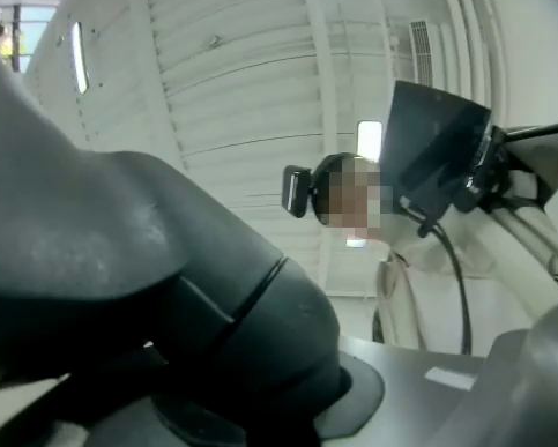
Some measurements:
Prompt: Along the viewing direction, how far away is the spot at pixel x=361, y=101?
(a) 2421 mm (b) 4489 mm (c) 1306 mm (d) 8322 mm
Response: c

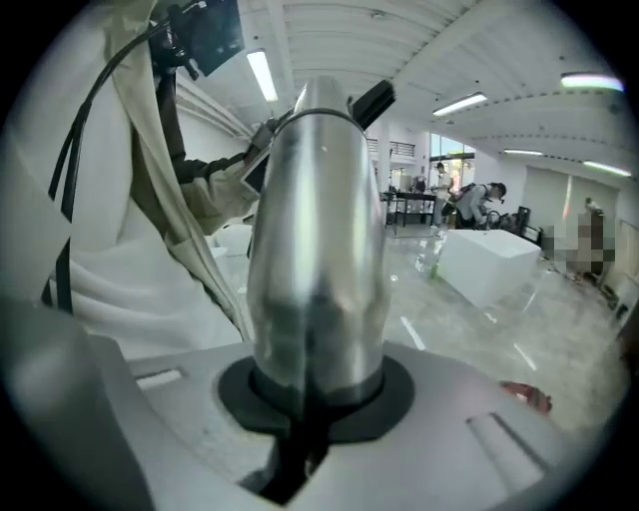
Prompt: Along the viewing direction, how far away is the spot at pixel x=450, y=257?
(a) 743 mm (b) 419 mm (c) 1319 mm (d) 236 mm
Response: c

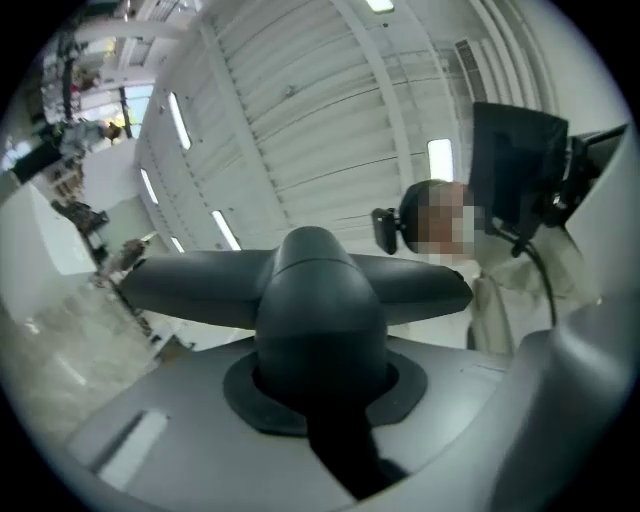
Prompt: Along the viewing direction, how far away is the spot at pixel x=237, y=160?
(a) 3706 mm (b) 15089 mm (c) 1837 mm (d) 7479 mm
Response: c

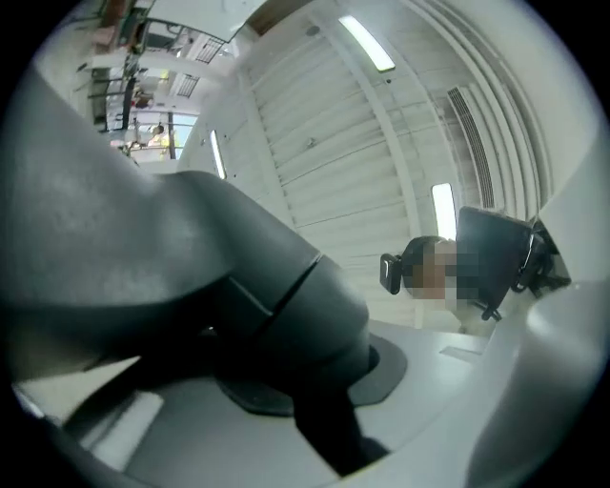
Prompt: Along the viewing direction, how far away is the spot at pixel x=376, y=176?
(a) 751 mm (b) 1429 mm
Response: b

